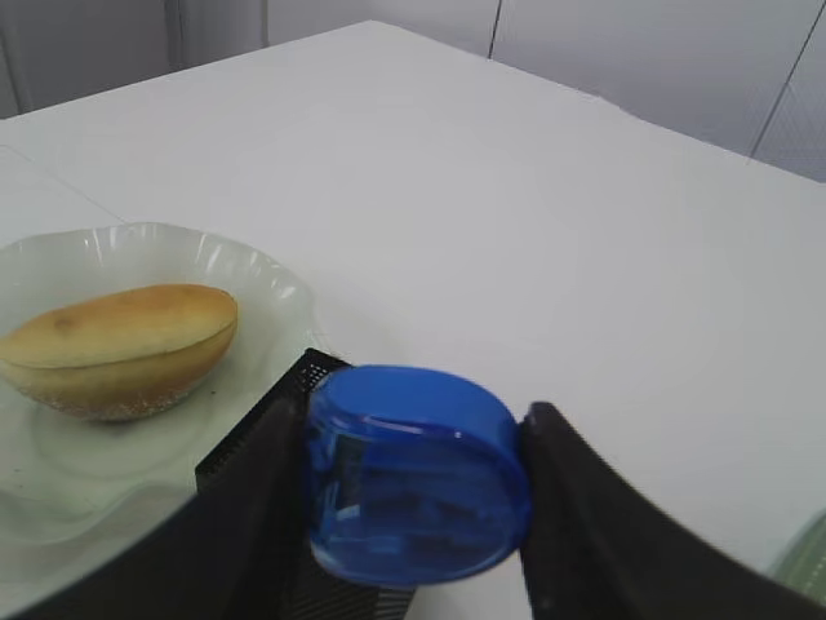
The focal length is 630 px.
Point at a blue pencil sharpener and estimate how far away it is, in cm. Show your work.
Position in the image: (420, 496)
Endpoints: (306, 476), (525, 476)
Span in pixels = 525 - 306 = 219 px
True span ≈ 3.6 cm
Distance = focal length × true span / span in pixels = 630 × 3.6 / 219 = 10.4 cm
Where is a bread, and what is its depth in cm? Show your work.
Position in the image: (119, 355)
Endpoints: (108, 296), (136, 417)
Span in pixels = √((136 - 108)² + (417 - 296)²) = 124 px
True span ≈ 6.8 cm
Distance = focal length × true span / span in pixels = 630 × 6.8 / 124 = 34.5 cm
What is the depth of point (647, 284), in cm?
52.8
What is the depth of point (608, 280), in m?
0.525
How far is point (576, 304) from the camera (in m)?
0.497
